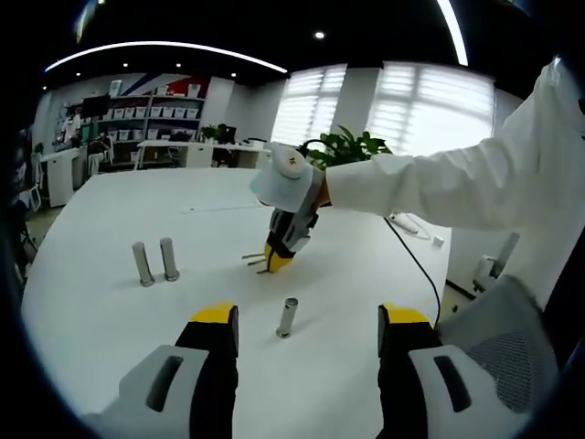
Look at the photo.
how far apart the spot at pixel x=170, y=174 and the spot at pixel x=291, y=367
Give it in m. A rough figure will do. Close to 0.92 meters.
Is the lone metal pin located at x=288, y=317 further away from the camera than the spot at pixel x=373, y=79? Nope
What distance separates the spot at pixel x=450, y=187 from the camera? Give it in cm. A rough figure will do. That's 19 centimeters.
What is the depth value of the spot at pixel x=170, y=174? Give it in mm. Looks like 725 millimeters.
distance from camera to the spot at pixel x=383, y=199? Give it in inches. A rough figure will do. Estimated at 9 inches.
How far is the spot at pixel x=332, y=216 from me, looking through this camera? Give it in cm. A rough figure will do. 68 centimeters from the camera.
